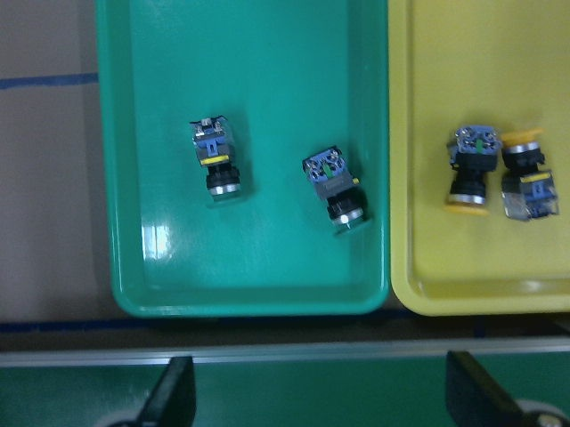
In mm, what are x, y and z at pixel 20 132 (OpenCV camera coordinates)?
(-255, -74, 387)

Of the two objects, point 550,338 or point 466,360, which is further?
point 550,338

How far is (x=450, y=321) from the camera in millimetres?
387

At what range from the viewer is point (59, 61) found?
1.246ft

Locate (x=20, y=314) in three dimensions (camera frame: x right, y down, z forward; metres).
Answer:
(-0.266, 0.103, 0.405)

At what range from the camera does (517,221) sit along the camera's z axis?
1.256ft

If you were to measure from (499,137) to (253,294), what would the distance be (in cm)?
25.9

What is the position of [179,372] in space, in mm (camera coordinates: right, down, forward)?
(-35, 51, 130)

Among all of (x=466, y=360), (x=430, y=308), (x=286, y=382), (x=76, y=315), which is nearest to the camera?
(x=466, y=360)

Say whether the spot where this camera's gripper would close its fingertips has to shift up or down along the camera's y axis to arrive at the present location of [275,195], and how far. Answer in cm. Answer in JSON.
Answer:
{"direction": "up", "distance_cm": 7.5}

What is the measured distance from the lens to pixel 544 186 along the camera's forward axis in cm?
34.4

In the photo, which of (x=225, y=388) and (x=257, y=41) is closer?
(x=225, y=388)

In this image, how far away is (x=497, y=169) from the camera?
37.9 centimetres

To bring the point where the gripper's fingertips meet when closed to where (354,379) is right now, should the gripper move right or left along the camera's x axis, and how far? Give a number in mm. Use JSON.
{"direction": "right", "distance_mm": 41}

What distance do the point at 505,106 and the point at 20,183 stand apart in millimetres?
458

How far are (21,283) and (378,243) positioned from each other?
1.137 ft

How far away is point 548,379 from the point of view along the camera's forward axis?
1.076 ft

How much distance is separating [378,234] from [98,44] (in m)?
0.29

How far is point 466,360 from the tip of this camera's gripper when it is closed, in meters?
0.05

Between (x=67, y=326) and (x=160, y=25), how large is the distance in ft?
0.98

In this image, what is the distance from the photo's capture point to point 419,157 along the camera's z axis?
37.8 cm

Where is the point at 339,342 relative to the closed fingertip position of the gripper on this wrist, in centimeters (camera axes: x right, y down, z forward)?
(3.2, 5.3, 19.6)

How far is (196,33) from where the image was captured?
0.37 meters

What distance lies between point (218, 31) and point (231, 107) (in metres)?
0.07

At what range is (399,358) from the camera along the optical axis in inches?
12.97

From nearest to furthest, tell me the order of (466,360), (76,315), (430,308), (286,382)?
1. (466,360)
2. (286,382)
3. (430,308)
4. (76,315)
